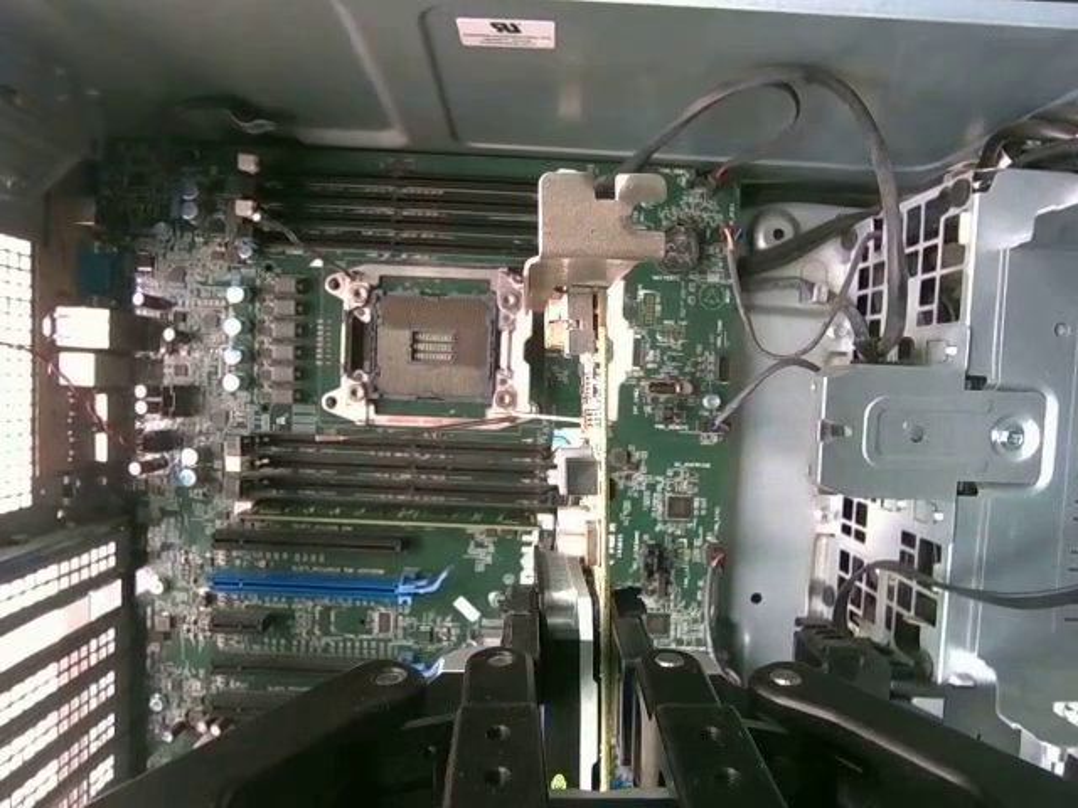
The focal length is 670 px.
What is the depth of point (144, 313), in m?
0.31
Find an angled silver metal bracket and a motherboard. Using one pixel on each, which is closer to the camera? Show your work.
Angled silver metal bracket: at (903, 430), depth: about 24.2 cm
Motherboard: at (368, 430), depth: about 31.6 cm
Depths: 24.2 < 31.6
Answer: angled silver metal bracket
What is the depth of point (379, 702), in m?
0.09
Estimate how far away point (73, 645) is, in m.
0.28
